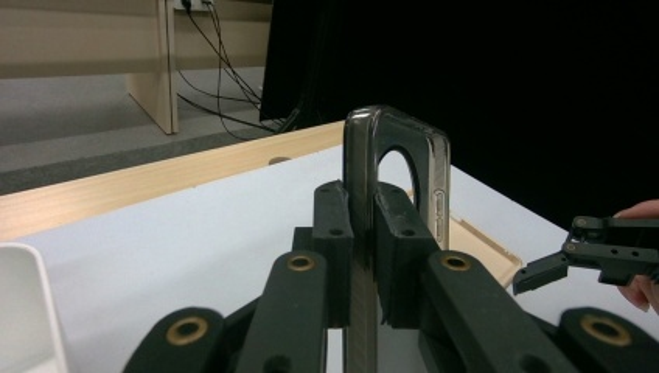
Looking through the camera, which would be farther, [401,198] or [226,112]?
[226,112]

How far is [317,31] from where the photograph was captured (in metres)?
1.33

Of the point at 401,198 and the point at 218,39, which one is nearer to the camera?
the point at 401,198

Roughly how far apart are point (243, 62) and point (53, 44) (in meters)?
0.73

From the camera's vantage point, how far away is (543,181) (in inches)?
37.02

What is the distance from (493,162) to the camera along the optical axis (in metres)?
1.03

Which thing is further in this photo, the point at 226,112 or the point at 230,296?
the point at 226,112

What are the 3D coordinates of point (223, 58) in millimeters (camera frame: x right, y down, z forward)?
(-499, -603, 1577)

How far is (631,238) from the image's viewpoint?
9.04 inches

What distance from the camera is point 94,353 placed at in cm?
23.5

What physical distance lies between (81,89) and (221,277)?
210.4cm

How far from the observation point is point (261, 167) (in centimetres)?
49.9

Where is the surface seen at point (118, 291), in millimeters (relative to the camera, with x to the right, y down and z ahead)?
(-174, 86, 276)

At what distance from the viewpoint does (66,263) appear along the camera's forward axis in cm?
28.7

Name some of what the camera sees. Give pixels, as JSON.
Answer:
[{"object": "case", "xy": [400, 165]}]

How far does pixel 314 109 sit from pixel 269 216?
1.18 meters

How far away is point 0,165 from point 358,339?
1.73 m

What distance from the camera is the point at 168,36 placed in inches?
55.04
